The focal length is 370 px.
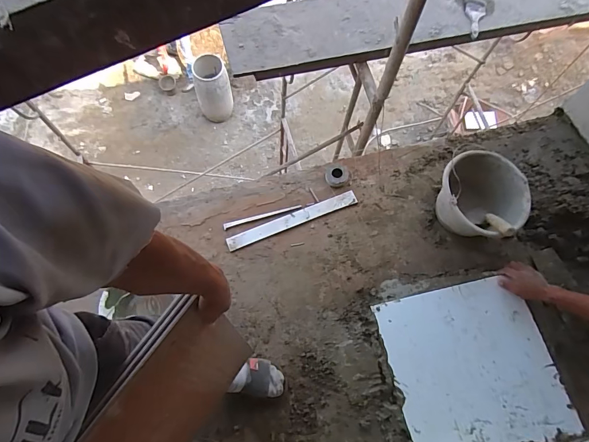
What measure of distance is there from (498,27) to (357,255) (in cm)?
109.8

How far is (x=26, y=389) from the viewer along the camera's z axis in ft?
0.810

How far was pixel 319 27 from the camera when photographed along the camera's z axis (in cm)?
141.8

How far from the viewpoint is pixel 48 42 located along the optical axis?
0.688 ft

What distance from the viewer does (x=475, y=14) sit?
1456 millimetres

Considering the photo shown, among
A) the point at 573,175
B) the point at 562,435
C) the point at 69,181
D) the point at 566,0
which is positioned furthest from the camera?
the point at 566,0

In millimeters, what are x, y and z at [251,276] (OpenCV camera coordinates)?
(-151, 194, 1288)

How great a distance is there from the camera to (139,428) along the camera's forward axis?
24.61 inches

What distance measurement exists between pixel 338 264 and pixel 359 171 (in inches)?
15.43

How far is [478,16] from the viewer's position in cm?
146.1

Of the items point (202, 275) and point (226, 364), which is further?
point (226, 364)

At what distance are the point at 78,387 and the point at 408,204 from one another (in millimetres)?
1232

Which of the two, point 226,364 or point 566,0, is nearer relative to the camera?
point 226,364

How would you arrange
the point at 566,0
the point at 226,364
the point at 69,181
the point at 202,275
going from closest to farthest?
the point at 69,181, the point at 202,275, the point at 226,364, the point at 566,0

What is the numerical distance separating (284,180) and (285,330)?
565mm

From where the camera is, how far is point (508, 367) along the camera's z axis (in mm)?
1162

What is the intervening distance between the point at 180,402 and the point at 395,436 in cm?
70.2

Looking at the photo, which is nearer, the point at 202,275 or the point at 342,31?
the point at 202,275

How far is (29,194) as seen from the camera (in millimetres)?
219

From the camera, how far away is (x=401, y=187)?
1430 millimetres

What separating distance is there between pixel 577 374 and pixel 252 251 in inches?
44.03

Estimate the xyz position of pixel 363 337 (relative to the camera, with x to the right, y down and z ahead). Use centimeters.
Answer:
(22.3, 38.1, 120.6)

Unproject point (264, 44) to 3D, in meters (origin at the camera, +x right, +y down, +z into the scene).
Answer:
(-0.114, -0.657, 1.374)
